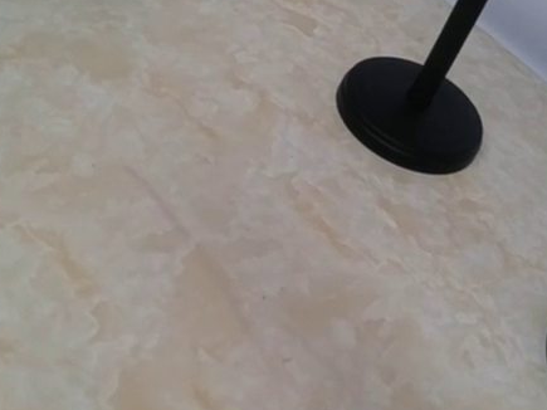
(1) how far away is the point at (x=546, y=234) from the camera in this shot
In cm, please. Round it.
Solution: 43 cm
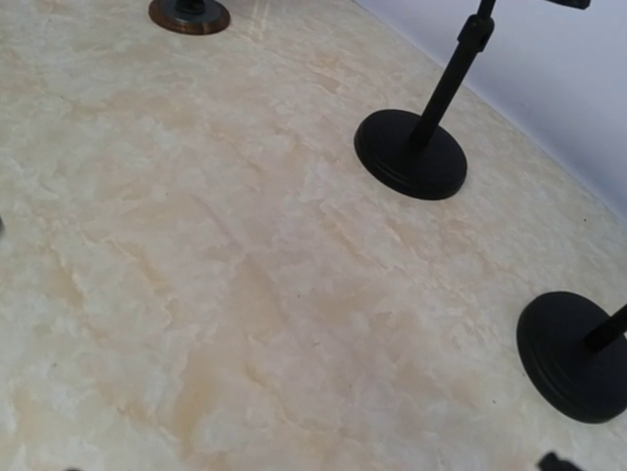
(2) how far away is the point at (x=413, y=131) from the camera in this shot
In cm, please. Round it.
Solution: 45 cm
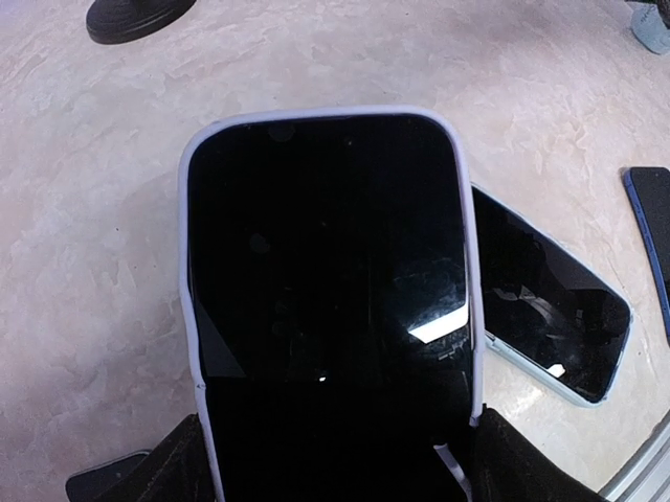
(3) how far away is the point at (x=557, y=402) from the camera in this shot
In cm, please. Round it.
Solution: 17 cm
